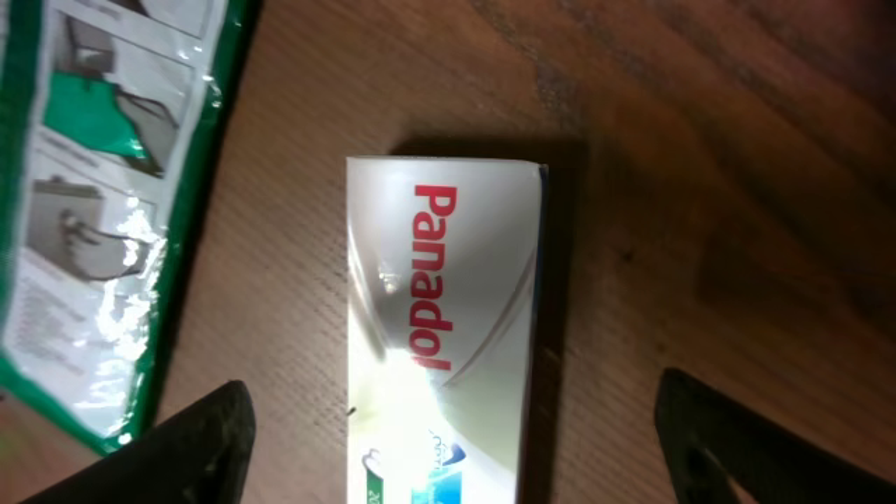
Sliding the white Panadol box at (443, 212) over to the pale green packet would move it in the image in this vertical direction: up.
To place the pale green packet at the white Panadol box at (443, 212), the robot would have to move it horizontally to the right in the image.
